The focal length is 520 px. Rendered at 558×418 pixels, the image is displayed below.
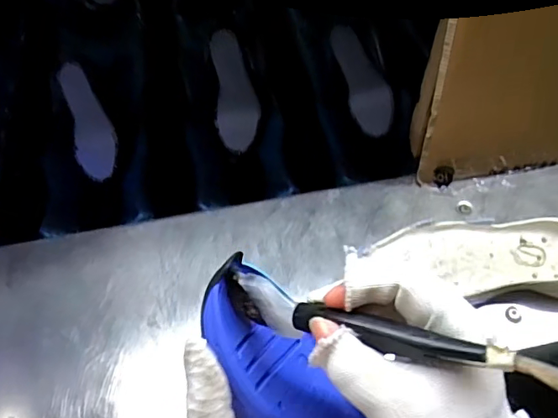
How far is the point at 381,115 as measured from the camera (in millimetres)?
733

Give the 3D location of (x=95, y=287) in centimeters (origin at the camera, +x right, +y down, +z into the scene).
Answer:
(-19.7, 8.5, 57.0)

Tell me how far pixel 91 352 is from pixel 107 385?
39 mm

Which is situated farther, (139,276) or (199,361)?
(139,276)

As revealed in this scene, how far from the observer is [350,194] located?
0.626m

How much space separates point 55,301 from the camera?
569mm

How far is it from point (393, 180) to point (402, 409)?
43.3cm

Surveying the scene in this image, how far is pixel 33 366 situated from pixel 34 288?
0.088 m

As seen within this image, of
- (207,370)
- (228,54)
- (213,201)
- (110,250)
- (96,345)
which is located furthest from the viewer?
(228,54)

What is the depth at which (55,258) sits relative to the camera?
1.954 feet

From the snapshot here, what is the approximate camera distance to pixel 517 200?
1.994 feet

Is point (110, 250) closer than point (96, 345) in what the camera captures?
No

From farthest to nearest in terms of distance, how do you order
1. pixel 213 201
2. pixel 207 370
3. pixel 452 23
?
pixel 213 201 > pixel 452 23 > pixel 207 370

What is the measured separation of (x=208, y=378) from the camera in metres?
0.272

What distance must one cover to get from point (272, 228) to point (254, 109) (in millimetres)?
221

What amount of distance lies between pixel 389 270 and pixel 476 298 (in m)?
0.093

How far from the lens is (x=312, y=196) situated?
62.7 cm

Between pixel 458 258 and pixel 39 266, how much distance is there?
463mm

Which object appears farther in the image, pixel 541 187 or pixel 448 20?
pixel 541 187

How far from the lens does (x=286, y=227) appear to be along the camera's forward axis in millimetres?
603

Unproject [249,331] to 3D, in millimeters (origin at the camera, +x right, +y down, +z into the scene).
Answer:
(-18, 75, 314)

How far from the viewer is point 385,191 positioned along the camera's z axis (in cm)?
62.8

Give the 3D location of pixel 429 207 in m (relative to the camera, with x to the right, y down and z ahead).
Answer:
(0.182, -0.002, 0.614)
